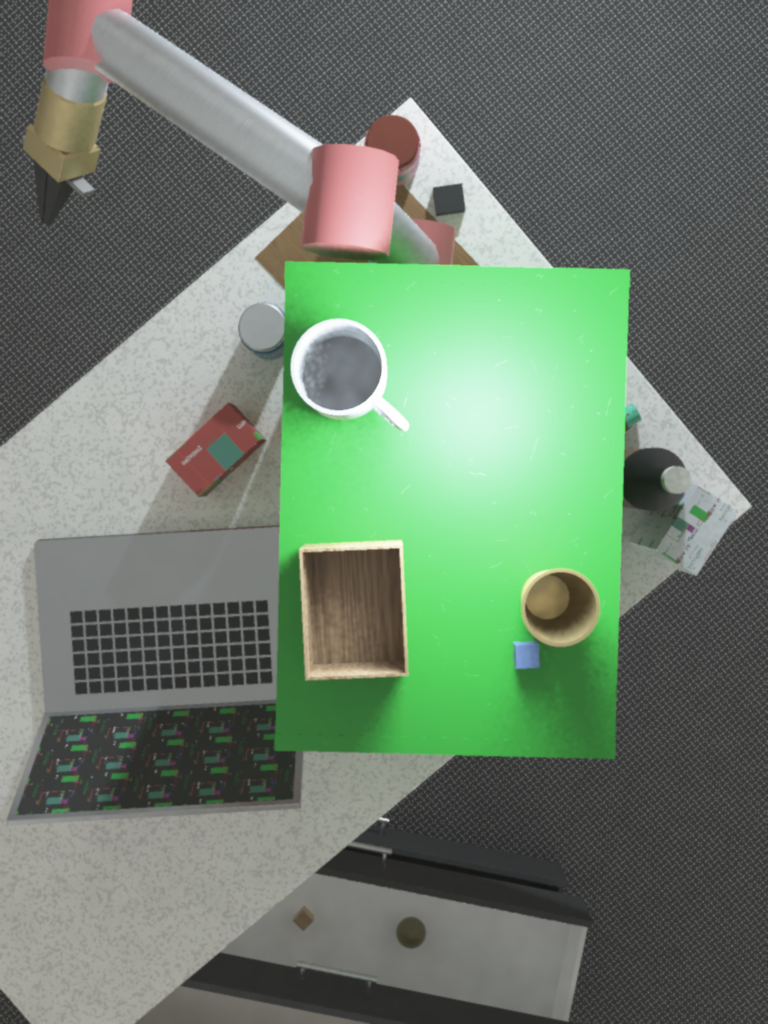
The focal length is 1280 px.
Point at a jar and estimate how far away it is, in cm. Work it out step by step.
Location: (397, 143)
Edges: (376, 120), (416, 170)
Size in pixels = √((416 − 376)² + (170 − 120)²) = 64 px
True size ≈ 8.1 cm
Distance from the camera = focal length × true size ÷ size in pixels = 1280 × 8.1 ÷ 64 = 162.0 cm
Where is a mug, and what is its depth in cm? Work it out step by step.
Location: (343, 372)
Edges: (302, 396), (385, 369)
Size in pixels = √((385 − 302)² + (396 − 369)²) = 87 px
True size ≈ 7.9 cm
Distance from the camera = focal length × true size ÷ size in pixels = 1280 × 7.9 ÷ 87 = 116.2 cm
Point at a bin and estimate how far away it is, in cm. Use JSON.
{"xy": [353, 610], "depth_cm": 116.4}
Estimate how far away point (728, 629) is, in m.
2.52
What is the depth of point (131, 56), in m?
1.24
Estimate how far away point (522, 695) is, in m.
1.17
